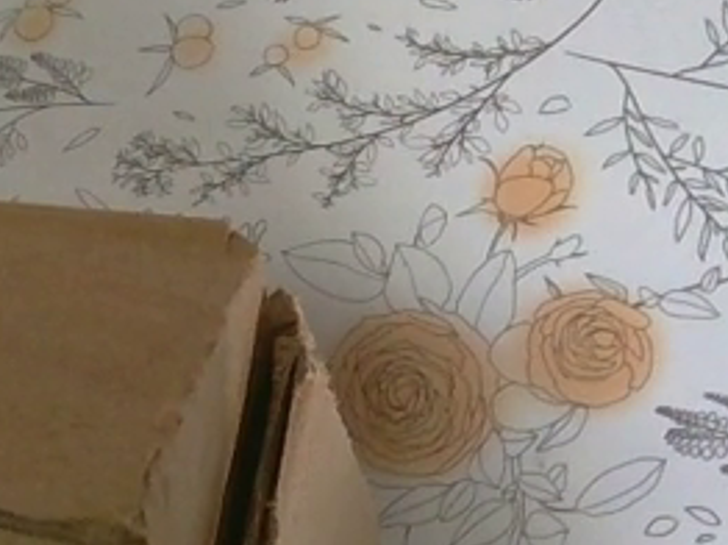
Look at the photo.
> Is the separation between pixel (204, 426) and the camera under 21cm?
yep
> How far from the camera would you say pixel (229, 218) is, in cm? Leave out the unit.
27
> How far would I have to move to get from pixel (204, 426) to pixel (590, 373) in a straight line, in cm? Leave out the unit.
17
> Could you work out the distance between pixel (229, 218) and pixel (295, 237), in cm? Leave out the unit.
2
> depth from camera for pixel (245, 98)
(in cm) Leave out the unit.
28
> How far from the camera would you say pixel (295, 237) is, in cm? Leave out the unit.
27
